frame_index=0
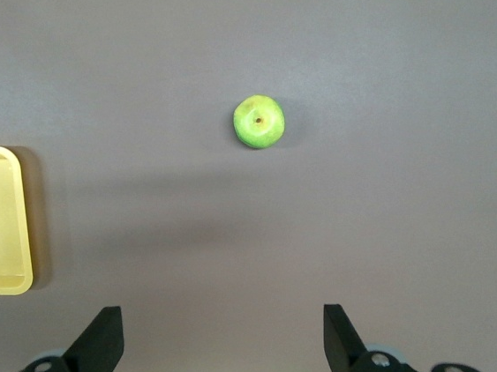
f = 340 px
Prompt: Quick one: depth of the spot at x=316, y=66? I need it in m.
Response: 0.553 metres.

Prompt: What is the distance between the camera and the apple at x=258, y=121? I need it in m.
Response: 0.509 metres.

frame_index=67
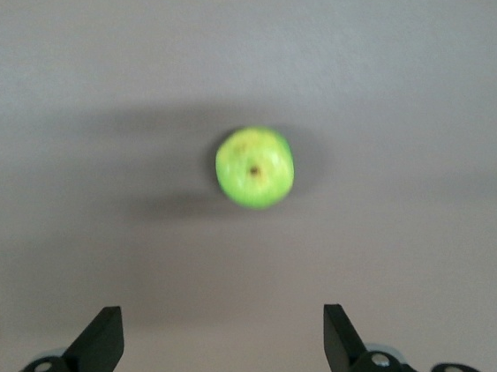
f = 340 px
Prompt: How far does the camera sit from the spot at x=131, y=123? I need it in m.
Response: 0.377 metres.

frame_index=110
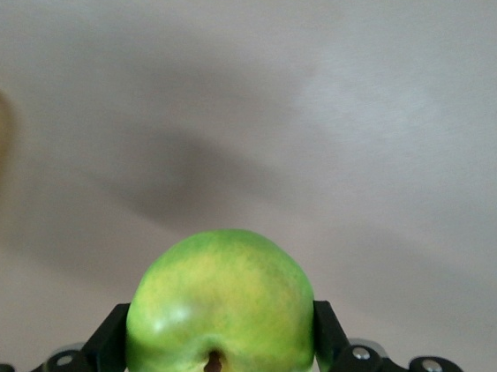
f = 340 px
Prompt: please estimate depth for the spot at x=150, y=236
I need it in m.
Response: 0.335 metres.

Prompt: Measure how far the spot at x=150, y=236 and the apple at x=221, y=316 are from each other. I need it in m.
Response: 0.229 metres.

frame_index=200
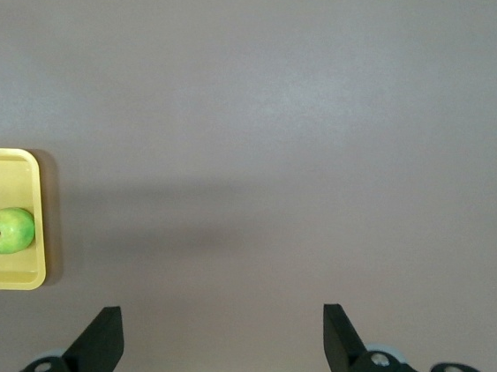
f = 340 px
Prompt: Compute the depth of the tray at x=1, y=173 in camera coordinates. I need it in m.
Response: 0.624 metres.

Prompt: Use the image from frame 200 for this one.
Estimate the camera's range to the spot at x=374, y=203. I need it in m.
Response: 0.627 metres.

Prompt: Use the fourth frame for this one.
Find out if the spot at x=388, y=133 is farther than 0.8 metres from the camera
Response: Nope.

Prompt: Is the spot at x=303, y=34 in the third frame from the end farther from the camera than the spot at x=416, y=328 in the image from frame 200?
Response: Nope.

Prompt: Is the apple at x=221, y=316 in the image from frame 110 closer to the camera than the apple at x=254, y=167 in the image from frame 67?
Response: Yep.

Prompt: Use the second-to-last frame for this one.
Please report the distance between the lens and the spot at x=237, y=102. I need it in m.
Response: 0.292 metres.

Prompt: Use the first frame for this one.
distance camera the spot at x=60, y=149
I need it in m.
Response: 0.582 metres.

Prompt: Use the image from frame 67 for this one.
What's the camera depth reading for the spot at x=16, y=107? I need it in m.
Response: 0.374 metres.

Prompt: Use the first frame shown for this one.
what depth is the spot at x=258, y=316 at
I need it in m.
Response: 0.631 metres.

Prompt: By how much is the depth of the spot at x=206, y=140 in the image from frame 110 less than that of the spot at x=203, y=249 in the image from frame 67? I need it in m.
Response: 0.115 metres.

